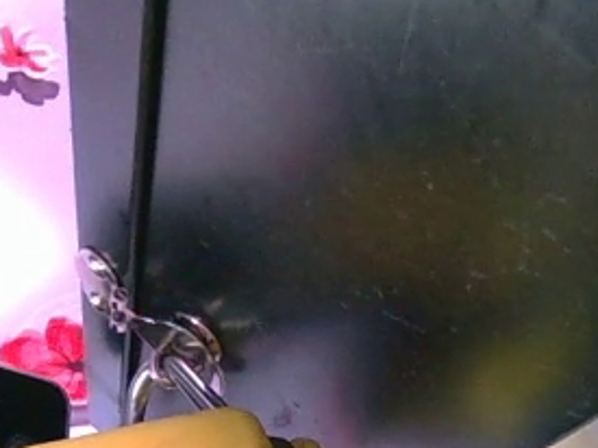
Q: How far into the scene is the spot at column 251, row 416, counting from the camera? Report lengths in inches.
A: The camera is 5.0 in from the spot at column 251, row 416.
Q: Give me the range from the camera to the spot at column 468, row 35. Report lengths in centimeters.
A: Roughly 7.8 cm.
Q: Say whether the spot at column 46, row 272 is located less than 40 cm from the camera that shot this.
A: No.
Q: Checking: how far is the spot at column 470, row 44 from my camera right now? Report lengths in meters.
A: Approximately 0.079 m.
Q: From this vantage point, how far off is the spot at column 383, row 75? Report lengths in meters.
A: Roughly 0.089 m from the viewpoint.
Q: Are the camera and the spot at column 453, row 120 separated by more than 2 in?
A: Yes.
